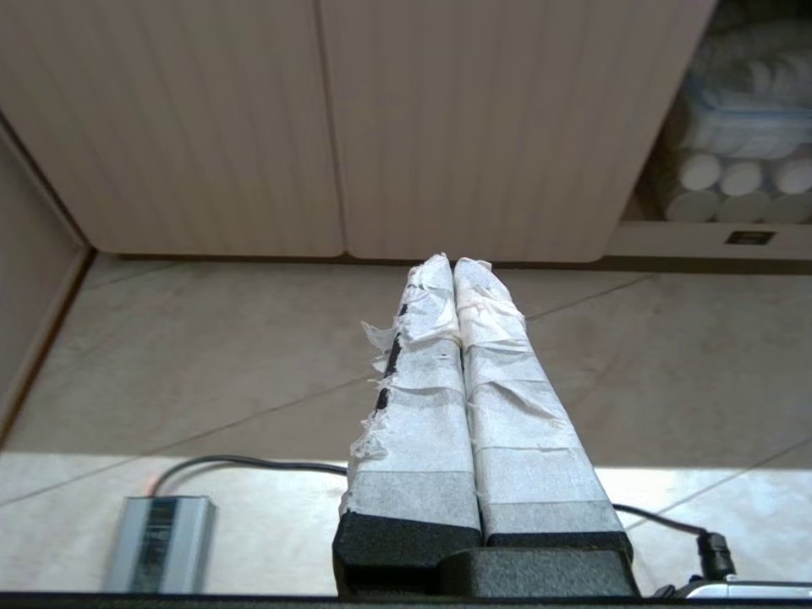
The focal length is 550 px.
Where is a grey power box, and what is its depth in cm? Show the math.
Location: (166, 523)
Edges: (116, 542), (209, 546)
Size in the image = √((209 − 116)² + (546 − 542)²) = 93 px
Physical size ≈ 10.7 cm
Distance from the camera = focal length × physical size / size in the image = 550 × 10.7 / 93 = 63.3 cm
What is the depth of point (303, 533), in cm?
70.4
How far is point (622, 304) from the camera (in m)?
0.93
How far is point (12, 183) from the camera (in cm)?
79.0
